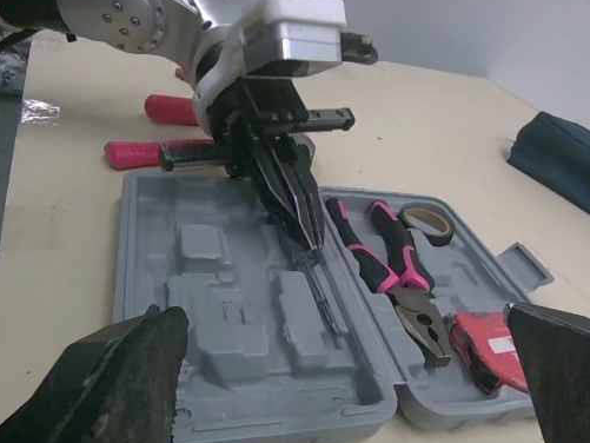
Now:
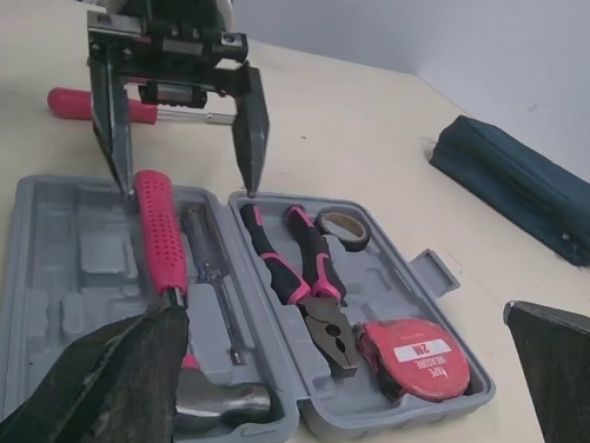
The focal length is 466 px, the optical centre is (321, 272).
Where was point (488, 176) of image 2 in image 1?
[572, 173]
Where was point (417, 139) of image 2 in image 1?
[493, 139]
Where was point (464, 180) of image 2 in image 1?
[546, 179]
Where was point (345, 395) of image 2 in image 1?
[438, 385]
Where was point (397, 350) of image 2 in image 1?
[492, 341]
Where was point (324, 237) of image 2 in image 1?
[409, 231]
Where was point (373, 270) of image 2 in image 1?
[459, 265]
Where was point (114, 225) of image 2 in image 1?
[208, 217]
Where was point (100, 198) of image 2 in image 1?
[195, 192]
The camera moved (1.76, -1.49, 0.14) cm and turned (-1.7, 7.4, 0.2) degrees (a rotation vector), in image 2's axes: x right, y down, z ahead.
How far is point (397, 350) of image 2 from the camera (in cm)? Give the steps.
In image 1: (492, 341)
Lens distortion: small
Corrected for the turn = (492, 341) rotated by (1.7, -7.4, -0.2) degrees = (426, 324)
Shift in x = 426 - 397 = 29 px
Pixels from centre = 426 - 321 = 105 px
Depth = (focal length · move right - pixels from centre · move ahead) / shift = (466 · 1.76 - 105 · 0.14) / 29 = (820.16 - 14.7) / 29 = 805.46 / 29 = 27.8 cm
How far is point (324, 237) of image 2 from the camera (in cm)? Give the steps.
In image 1: (409, 231)
Lens distortion: small
Corrected for the turn = (409, 231) rotated by (1.7, -7.4, -0.2) degrees = (348, 218)
Shift in x = 348 - 324 = 24 px
Pixels from centre = 348 - 321 = 27 px
Depth = (focal length · move right - pixels from centre · move ahead) / shift = (466 · 1.76 - 27 · 0.14) / 24 = (820.16 - 3.78) / 24 = 816.38 / 24 = 34.0 cm
